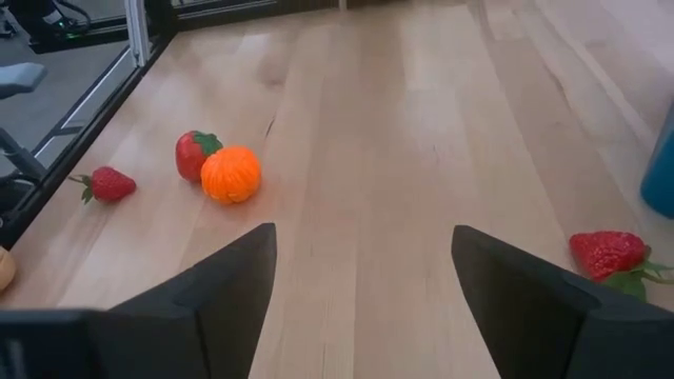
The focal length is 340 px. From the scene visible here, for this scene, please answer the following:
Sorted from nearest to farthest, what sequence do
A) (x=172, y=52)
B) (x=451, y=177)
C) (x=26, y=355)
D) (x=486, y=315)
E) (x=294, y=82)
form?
1. (x=26, y=355)
2. (x=486, y=315)
3. (x=451, y=177)
4. (x=294, y=82)
5. (x=172, y=52)

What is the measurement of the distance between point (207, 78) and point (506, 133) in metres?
0.387

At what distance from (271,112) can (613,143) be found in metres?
0.327

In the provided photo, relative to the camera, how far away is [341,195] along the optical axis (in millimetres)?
293

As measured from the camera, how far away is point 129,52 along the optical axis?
0.565 meters

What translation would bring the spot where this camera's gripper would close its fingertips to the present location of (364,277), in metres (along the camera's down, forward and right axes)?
(0.044, 0.131, 0.009)

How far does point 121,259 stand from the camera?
0.290 m

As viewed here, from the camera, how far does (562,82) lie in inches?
13.18

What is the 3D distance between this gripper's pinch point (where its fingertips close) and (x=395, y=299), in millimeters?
132

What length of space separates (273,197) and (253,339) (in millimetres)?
232

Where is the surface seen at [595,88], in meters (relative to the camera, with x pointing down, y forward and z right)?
(-0.094, 0.321, 0.245)

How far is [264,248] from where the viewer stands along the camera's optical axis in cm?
8.4

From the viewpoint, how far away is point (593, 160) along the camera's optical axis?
26.9cm

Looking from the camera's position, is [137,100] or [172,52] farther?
[172,52]

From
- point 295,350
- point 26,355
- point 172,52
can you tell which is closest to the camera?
point 26,355

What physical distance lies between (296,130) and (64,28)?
0.603 meters

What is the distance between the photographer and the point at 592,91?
1.047 ft

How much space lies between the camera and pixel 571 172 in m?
0.266

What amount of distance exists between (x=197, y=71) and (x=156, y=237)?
29.6cm

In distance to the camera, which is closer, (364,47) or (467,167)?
(467,167)

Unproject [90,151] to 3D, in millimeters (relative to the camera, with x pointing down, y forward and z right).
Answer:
(-45, 409, -298)

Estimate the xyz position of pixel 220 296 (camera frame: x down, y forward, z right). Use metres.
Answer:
(0.019, 0.060, -0.021)

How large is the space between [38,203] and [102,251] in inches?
5.07

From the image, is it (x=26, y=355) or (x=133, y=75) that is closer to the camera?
(x=26, y=355)

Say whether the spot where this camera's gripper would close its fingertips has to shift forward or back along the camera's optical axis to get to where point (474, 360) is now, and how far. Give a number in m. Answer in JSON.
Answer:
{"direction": "forward", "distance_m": 0.086}

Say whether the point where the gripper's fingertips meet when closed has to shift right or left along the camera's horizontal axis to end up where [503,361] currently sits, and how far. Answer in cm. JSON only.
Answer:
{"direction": "right", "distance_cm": 3.0}

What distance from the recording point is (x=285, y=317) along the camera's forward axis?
0.231 m
